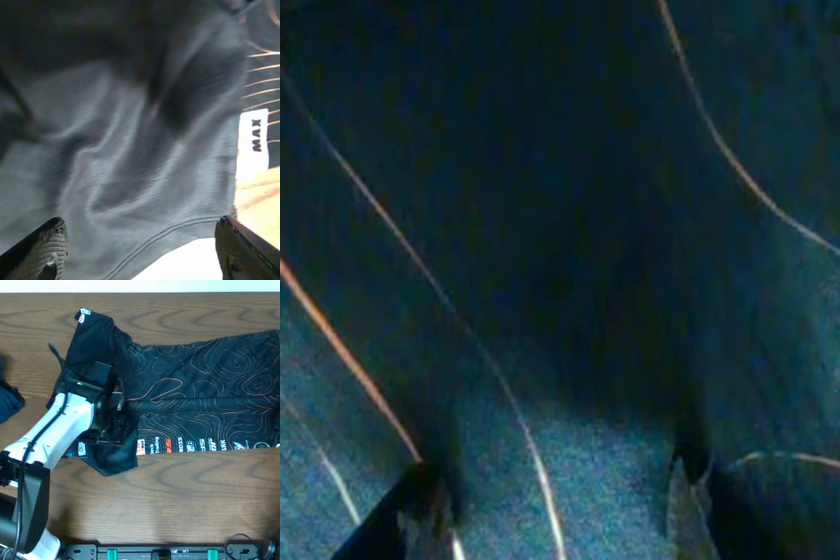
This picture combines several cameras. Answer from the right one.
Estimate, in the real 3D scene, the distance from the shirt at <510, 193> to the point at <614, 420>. 2.8 centimetres
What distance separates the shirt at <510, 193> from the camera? 8.3 centimetres
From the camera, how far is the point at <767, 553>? 7.5 centimetres
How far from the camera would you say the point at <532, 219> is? 8.5 centimetres
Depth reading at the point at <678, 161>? 8.1 centimetres
